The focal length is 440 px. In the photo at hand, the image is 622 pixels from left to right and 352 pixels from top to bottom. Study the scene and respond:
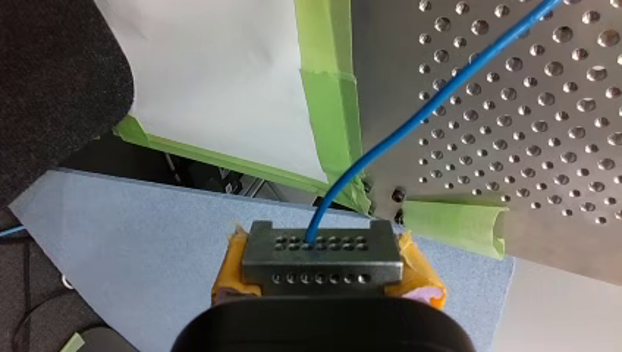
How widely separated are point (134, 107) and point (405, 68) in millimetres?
332

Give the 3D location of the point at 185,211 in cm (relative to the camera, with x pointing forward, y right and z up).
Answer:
(49.2, -14.2, -2.6)

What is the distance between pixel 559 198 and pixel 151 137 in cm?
42.0

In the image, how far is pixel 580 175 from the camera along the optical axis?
0.278 meters

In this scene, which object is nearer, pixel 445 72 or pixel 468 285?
pixel 445 72

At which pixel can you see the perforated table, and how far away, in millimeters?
[515, 132], 281 millimeters

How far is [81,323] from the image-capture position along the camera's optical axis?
802 millimetres

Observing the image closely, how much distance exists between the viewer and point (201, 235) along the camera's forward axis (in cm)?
51.2

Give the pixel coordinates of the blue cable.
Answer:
[411,121]

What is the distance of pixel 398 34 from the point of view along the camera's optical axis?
0.866 ft

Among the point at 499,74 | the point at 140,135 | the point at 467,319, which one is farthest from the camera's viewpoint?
the point at 140,135

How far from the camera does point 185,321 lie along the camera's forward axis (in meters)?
0.694

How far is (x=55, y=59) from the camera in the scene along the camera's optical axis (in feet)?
1.394

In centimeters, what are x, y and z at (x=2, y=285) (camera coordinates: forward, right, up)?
(66.6, -46.9, -14.6)

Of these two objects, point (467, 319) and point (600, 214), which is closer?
point (600, 214)

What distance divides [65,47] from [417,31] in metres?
0.345

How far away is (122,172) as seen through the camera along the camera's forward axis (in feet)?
2.599

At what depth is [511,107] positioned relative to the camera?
10.43 inches

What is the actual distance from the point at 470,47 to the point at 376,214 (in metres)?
0.192
